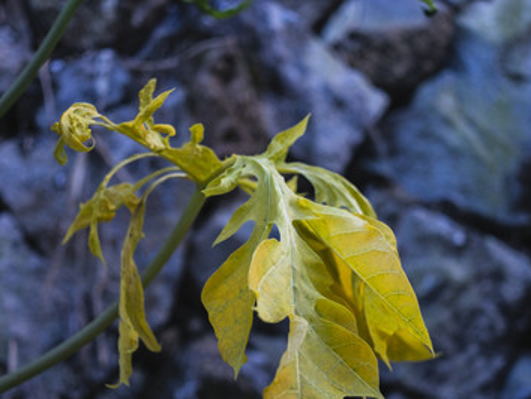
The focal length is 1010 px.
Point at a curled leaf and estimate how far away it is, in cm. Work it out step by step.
Pixel: (75, 129)
Endpoints: (57, 161), (90, 104)
Span in the image = sqrt((90 - 57)^2 + (161 - 104)^2) = 66 px
True span ≈ 4.5 cm
Distance from the camera = focal length * true span / span in the image = 1010 * 4.5 / 66 = 68.9 cm
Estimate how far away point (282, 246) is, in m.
0.622
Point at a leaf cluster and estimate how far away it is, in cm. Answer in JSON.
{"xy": [272, 270], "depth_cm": 60.7}
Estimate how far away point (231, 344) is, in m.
0.601
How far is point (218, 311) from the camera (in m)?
0.613
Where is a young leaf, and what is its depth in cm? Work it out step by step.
Pixel: (132, 300)
Endpoints: (126, 384), (140, 201)
Span in the image = sqrt((140 - 126)^2 + (384 - 201)^2) = 184 px
True span ≈ 13.6 cm
Distance from the camera = focal length * true span / span in the image = 1010 * 13.6 / 184 = 74.7 cm
